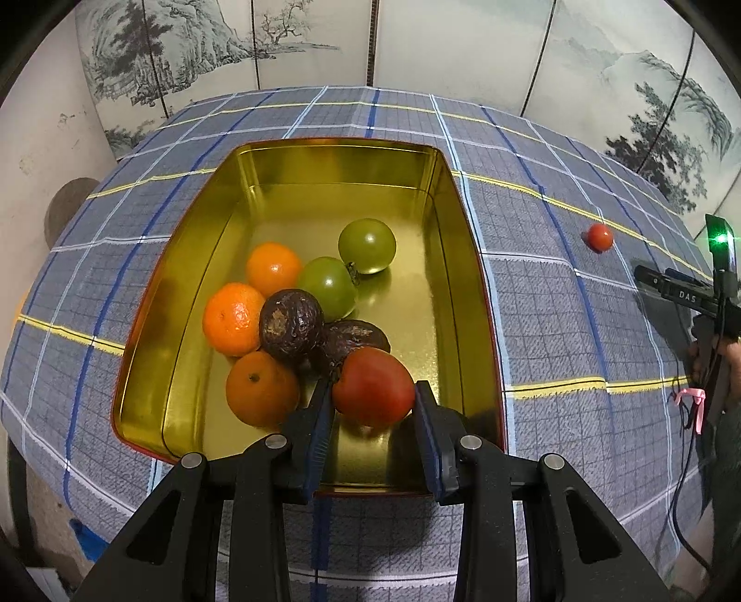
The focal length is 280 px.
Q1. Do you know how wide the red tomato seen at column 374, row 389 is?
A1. 1.2 inches

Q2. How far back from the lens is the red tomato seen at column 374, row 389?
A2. 3.9 inches

